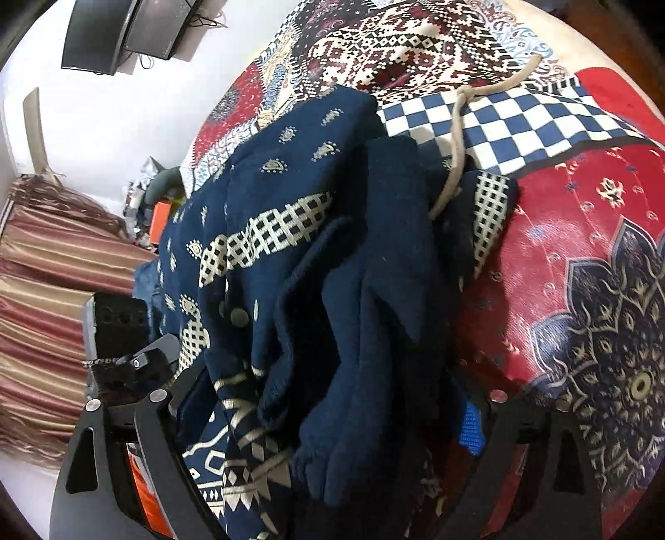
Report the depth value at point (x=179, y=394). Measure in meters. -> 0.069 m
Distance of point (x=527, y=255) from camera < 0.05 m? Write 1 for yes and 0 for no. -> 0
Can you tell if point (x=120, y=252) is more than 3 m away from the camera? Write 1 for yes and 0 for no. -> 0
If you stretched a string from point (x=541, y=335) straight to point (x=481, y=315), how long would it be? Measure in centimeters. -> 3.0 cm
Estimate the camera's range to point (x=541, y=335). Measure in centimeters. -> 7.3 cm
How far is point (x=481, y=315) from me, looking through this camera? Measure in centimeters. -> 9.7 cm
